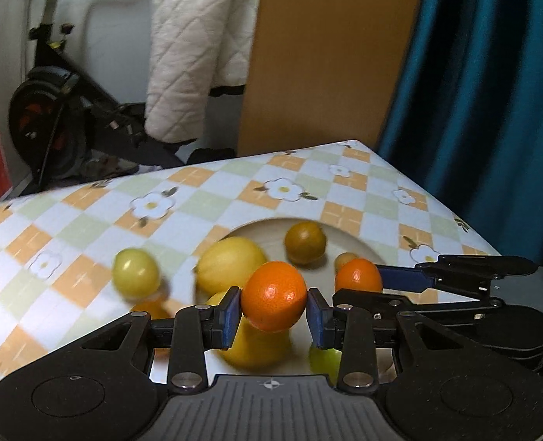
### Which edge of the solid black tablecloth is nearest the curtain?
The tablecloth isn't solid black; it's pale and checked with flowers.

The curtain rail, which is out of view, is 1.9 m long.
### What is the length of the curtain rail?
The curtain rail is 1.9 m long.

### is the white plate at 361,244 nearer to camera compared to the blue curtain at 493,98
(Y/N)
Y

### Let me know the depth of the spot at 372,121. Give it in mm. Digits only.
587

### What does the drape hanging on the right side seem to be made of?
It seems to be made of fabric.

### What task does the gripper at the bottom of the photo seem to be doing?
It seems to be moving an orange fruit to or from a plate of fruit.

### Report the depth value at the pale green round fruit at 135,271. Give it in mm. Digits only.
220

